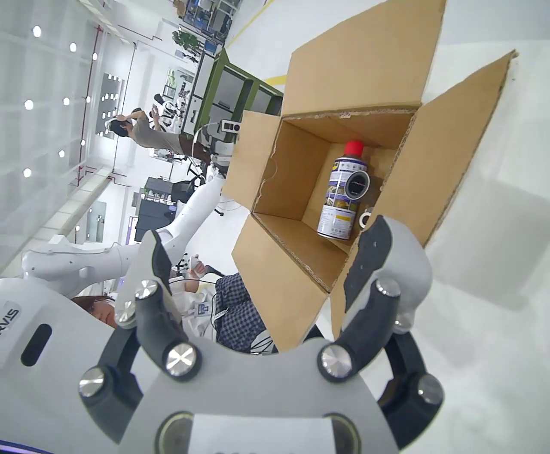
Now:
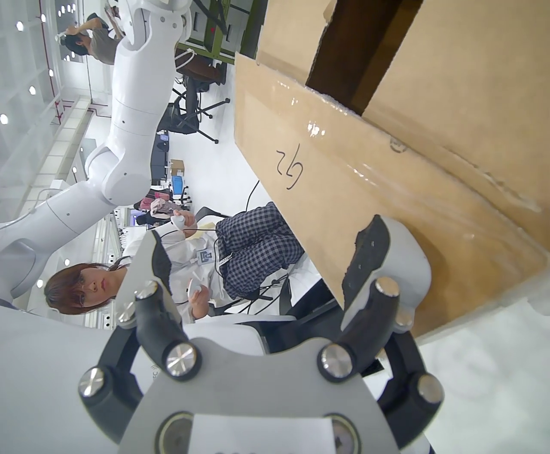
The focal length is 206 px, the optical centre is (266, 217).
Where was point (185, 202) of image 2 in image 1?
[182, 268]
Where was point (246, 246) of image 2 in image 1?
[242, 302]
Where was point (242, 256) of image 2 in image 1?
[237, 311]
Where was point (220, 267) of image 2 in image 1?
[215, 320]
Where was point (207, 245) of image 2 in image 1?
[206, 299]
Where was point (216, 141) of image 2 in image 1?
[222, 214]
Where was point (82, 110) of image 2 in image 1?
[102, 177]
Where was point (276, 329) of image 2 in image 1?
hidden
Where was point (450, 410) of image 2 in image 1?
hidden
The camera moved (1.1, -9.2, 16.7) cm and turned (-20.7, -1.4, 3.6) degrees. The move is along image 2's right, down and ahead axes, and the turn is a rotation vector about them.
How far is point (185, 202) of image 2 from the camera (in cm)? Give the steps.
Same point in image 1: (182, 268)
Lens distortion: small
With the camera's turn undone = (182, 268) rotated by (20.7, 1.4, -3.6) degrees = (191, 197)
Parallax in x = 191 - 185 = 6 px, too small to triangulate
Estimated depth ≈ 428.7 cm
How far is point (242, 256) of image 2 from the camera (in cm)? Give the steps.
Same point in image 1: (237, 311)
Lens distortion: small
With the camera's turn undone = (237, 311) rotated by (20.7, 1.4, -3.6) degrees = (248, 232)
Parallax in y = 232 - 256 = -24 px
Pixels from centre = 232 - 217 = 15 px
Depth = (focal length * move down - pixels from centre * move ahead) / parallax = (206 * (-9.2) - 15 * 16.7) / (-24) = (-1895.2 - 250.5) / (-24) = -2145.7 / (-24) = 89.4 cm
